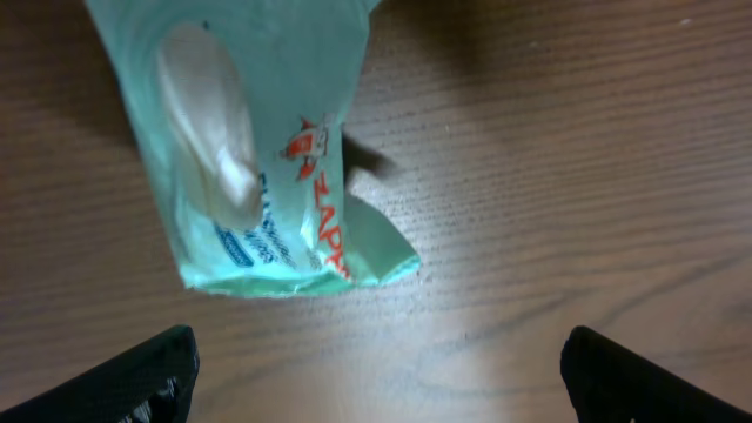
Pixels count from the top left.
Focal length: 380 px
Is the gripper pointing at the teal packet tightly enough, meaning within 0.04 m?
no
